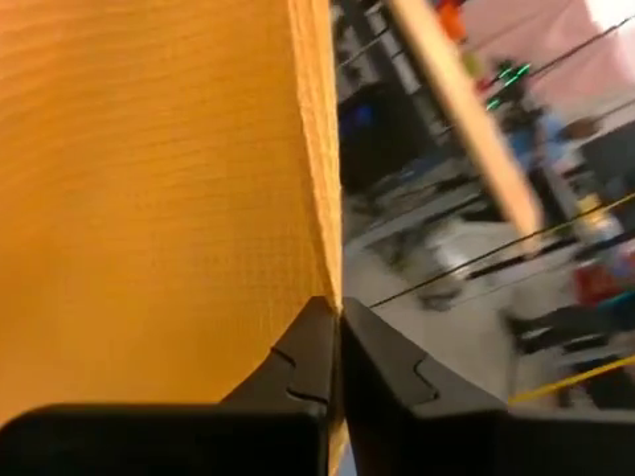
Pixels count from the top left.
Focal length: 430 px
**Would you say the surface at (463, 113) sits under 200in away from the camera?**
yes

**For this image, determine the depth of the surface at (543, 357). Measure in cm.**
422.0

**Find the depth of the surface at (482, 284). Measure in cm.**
347.6

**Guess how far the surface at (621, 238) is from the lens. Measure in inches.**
102.3

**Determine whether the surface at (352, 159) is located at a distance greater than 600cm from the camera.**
no

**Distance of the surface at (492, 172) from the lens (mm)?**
1701

